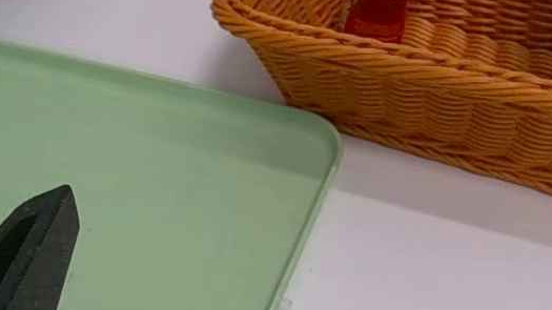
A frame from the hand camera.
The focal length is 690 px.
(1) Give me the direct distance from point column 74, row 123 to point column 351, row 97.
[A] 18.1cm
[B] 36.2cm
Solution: A
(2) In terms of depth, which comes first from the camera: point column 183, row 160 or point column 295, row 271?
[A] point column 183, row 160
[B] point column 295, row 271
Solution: B
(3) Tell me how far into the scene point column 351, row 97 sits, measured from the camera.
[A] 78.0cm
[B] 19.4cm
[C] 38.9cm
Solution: C
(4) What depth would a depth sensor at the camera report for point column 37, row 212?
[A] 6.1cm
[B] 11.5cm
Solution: B
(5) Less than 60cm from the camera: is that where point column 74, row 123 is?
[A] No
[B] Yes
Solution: B
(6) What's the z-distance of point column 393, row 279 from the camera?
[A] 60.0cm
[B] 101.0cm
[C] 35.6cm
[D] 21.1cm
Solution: C
